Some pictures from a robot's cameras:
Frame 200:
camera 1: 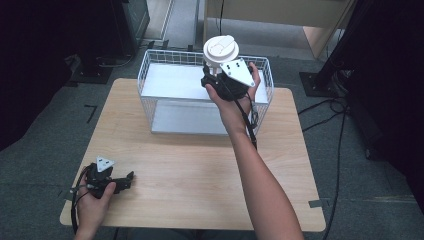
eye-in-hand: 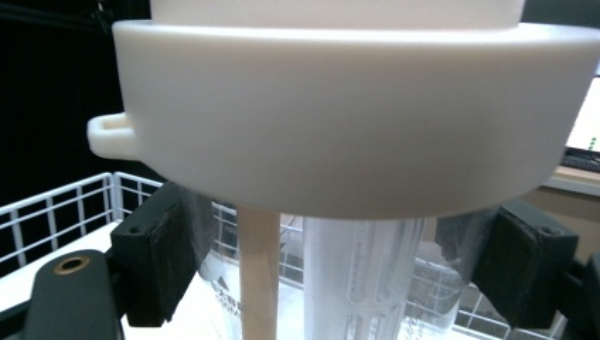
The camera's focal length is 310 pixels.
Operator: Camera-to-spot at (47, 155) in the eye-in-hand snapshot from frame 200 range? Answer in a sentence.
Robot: Measured from the camera, the spot at (47, 155) in the eye-in-hand snapshot from frame 200 is 1013 millimetres away.
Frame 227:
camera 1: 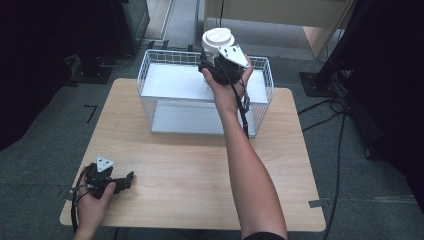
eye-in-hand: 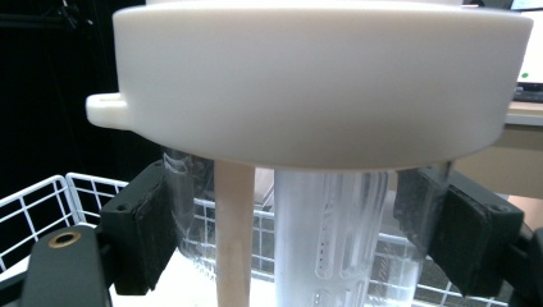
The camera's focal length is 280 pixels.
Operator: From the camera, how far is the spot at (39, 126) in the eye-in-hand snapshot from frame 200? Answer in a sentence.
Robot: Seen from the camera, the spot at (39, 126) in the eye-in-hand snapshot from frame 200 lies at a depth of 976 millimetres.
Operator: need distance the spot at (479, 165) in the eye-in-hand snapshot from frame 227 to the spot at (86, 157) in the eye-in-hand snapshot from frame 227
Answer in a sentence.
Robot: A straight line from the spot at (479, 165) in the eye-in-hand snapshot from frame 227 to the spot at (86, 157) in the eye-in-hand snapshot from frame 227 would be 1736 millimetres long.
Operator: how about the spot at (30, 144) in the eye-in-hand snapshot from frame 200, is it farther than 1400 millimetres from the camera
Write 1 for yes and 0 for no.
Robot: 0
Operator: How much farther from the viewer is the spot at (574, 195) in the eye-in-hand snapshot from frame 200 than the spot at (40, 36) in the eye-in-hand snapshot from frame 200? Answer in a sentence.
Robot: Compared with the spot at (40, 36) in the eye-in-hand snapshot from frame 200, the spot at (574, 195) in the eye-in-hand snapshot from frame 200 is farther from the lens by 304 millimetres.
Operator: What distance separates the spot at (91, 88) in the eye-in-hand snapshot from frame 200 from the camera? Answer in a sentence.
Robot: The camera depth at the spot at (91, 88) in the eye-in-hand snapshot from frame 200 is 1096 millimetres.
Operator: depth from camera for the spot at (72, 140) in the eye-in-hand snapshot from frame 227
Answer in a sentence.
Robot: The camera is separated from the spot at (72, 140) in the eye-in-hand snapshot from frame 227 by 1093 millimetres.
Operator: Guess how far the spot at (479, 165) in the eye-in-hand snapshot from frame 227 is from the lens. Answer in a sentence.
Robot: Looking through the camera, the spot at (479, 165) in the eye-in-hand snapshot from frame 227 is about 1278 millimetres away.
